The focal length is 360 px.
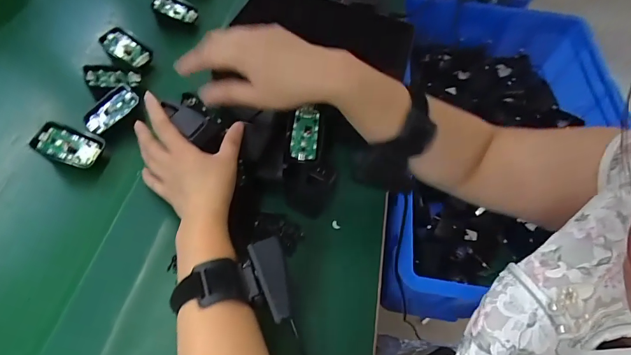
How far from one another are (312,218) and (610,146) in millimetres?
273

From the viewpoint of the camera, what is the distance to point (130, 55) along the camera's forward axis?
1.653 feet

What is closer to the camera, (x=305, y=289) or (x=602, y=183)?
(x=602, y=183)

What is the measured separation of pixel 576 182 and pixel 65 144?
504mm

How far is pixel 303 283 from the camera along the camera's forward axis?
382 mm

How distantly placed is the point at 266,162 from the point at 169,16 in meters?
0.320

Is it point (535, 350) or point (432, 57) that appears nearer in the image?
point (535, 350)

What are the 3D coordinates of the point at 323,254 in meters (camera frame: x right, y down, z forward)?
(0.008, 0.087, 0.406)

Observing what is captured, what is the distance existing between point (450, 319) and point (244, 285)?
366 millimetres

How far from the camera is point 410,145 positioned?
339 millimetres

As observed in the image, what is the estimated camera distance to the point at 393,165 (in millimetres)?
352

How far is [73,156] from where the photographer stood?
405 millimetres

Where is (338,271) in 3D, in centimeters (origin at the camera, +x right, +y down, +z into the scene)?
(2.5, 10.4, 40.1)

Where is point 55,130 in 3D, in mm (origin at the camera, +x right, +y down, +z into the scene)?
(-300, -54, 403)

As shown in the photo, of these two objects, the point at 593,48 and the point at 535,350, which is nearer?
the point at 535,350

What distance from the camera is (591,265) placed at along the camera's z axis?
236 millimetres

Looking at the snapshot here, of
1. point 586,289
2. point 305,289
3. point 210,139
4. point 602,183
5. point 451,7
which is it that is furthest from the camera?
point 451,7

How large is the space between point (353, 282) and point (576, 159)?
0.761ft

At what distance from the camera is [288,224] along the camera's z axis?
41.5cm

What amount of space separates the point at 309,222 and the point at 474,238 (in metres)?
0.307

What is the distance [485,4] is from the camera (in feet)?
2.347

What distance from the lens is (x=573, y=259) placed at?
241 mm

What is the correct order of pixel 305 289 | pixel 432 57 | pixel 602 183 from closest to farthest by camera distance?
pixel 602 183, pixel 305 289, pixel 432 57
